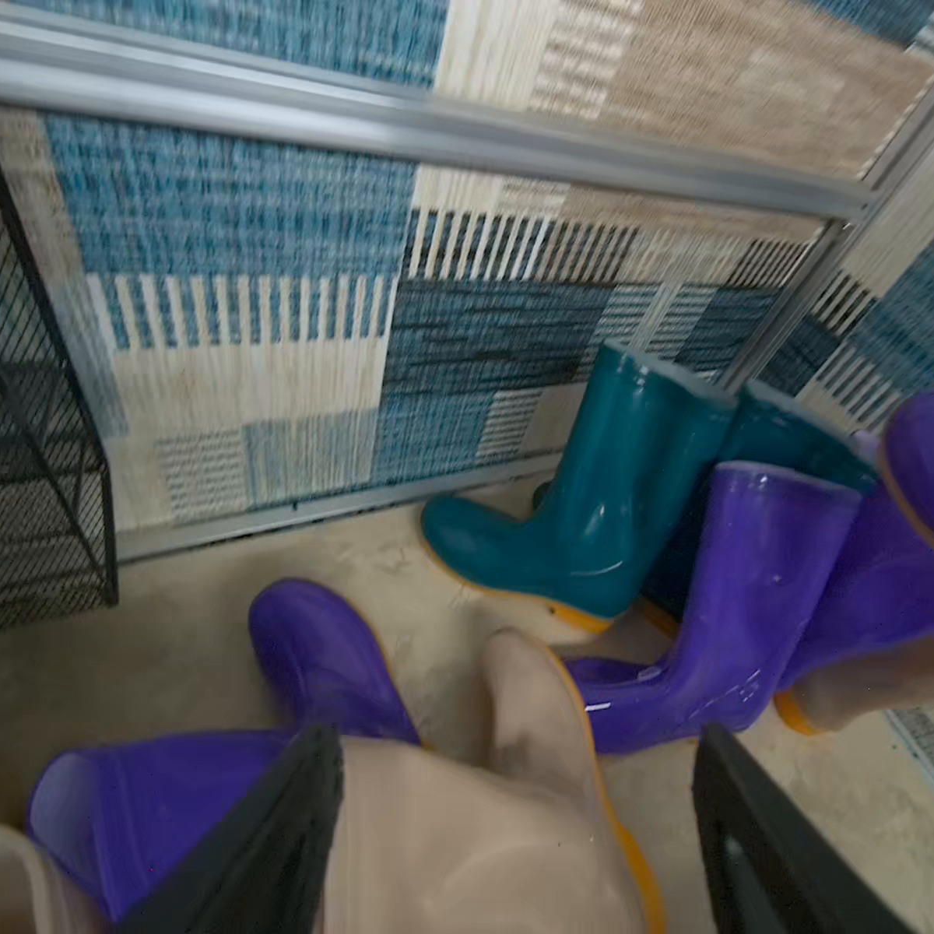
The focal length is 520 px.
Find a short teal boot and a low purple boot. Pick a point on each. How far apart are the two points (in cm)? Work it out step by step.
Short teal boot: pixel (651, 423), depth ≈ 48.6 cm
Low purple boot: pixel (776, 527), depth ≈ 46.5 cm
Difference across the image ≈ 13.8 cm
Depth difference = 48.6 − 46.5 = 2.1 cm
Distance = √(difference across the image² + depth difference²) = √(13.8² + 2.1²) = 14.0 cm
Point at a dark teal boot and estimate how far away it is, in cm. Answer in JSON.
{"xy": [776, 433], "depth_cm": 48.1}
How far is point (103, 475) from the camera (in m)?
0.431
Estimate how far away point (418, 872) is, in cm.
28.4
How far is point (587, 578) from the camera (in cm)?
53.4
